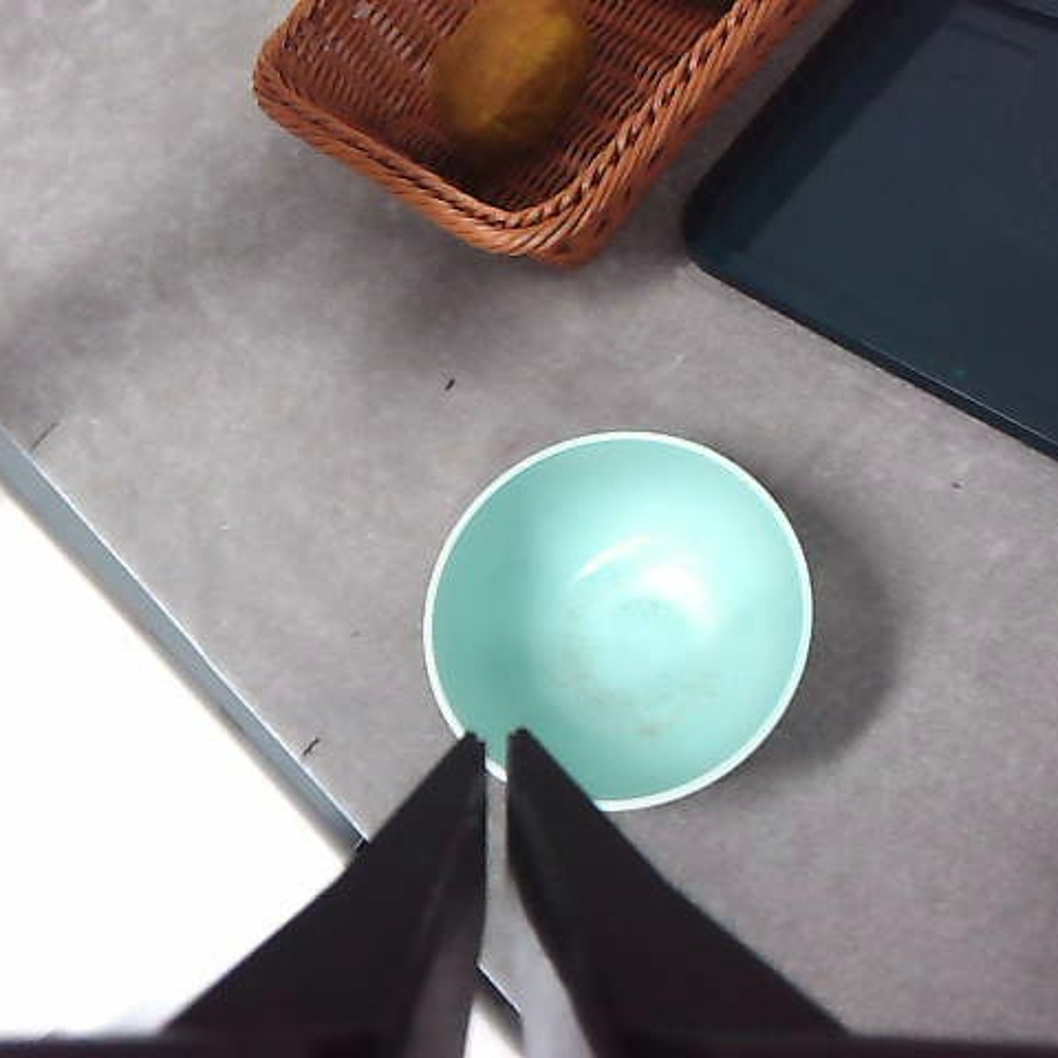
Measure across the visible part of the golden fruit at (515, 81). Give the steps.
Actual size ≈ 6.2 cm
Edge pixels: (433, 81), (583, 81)
Apparent size = 583 - 433 = 150 px
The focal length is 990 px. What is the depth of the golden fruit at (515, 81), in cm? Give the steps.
Distance from the camera = focal length · actual size / apparent size = 990 · 6.2 / 150 = 40.9 cm
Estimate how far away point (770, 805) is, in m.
0.32
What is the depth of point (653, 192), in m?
0.42
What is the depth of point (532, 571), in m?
0.35
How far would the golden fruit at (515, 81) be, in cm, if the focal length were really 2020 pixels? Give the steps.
Distance from the camera = focal length · actual size / apparent size = 2020 · 6.2 / 150 = 83.5 cm
